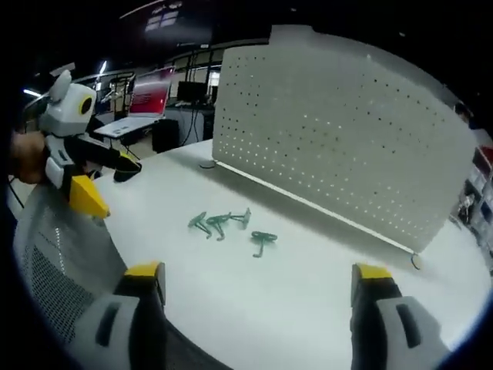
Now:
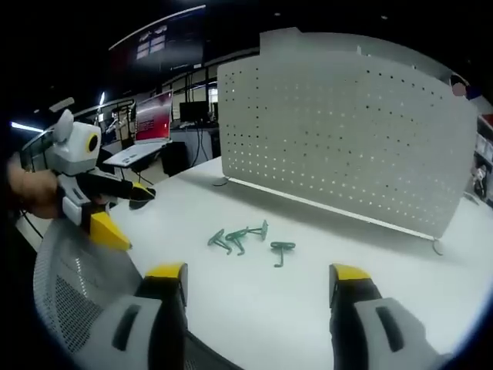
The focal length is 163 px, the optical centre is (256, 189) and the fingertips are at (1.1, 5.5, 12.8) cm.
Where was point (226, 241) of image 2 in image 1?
[207, 225]
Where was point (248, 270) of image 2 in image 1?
[227, 258]
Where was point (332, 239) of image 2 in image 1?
[313, 236]
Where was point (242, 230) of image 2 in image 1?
[224, 216]
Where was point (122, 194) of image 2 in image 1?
[108, 164]
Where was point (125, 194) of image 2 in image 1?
[111, 164]
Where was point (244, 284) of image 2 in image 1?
[222, 271]
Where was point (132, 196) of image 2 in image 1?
[117, 167]
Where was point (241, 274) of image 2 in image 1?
[219, 260]
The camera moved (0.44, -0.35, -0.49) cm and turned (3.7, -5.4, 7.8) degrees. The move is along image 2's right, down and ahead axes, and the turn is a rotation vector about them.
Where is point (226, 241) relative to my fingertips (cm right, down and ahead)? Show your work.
In image 1: (207, 225)
Lens distortion: small
Without the rotation = (207, 225) rotated by (-3.7, 5.4, -7.8) degrees = (229, 241)
Parallax in x = 229 − 226 = 3 px, too small to triangulate
Estimated depth ≈ 29.6 cm
Right of the camera ≈ -5.7 cm
Down from the camera ≈ 10.0 cm
From the fingertips = (right, down, depth) − fingertips = (-5.7, 10.0, 29.6) − (1.1, 5.5, 12.8) = (-6.8, 4.5, 16.8) cm
Between the fingers? no
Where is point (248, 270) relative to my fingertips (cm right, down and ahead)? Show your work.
In image 1: (227, 258)
Lens distortion: small
Without the rotation = (227, 258) rotated by (-3.7, 5.4, -7.8) degrees = (252, 272)
Parallax in x = 252 − 248 = 4 px, too small to triangulate
Estimated depth ≈ 23.8 cm
Right of the camera ≈ -1.3 cm
Down from the camera ≈ 13.0 cm
From the fingertips = (right, down, depth) − fingertips = (-1.3, 13.0, 23.8) − (1.1, 5.5, 12.8) = (-2.4, 7.5, 11.0) cm
Between the fingers? no
